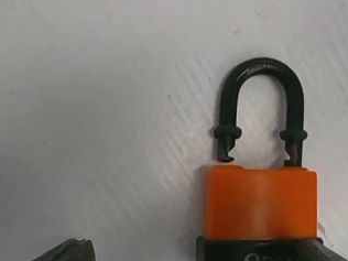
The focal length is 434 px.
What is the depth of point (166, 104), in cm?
16.4
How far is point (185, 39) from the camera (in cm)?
16.3
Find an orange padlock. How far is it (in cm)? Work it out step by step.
Pixel: (260, 206)
Endpoints: (206, 172), (314, 172)
Size in the image = 314 - 206 = 108 px
Real size ≈ 4.0 cm
Distance = focal length × real size / size in the image = 434 × 4.0 / 108 = 16.1 cm
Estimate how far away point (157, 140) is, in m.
0.165
